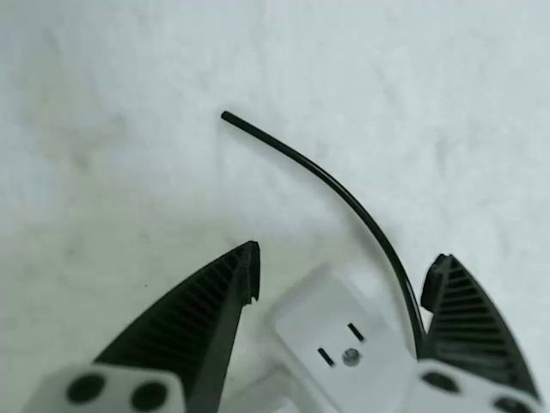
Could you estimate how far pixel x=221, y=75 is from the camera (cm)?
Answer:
14.6
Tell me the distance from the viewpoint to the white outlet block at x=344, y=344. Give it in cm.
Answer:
12.4
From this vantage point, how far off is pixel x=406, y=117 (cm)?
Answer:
14.2
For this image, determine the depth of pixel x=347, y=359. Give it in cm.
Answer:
12.5
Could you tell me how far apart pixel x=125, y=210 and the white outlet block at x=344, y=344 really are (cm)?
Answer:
9.4
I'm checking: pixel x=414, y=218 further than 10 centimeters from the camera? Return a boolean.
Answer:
true
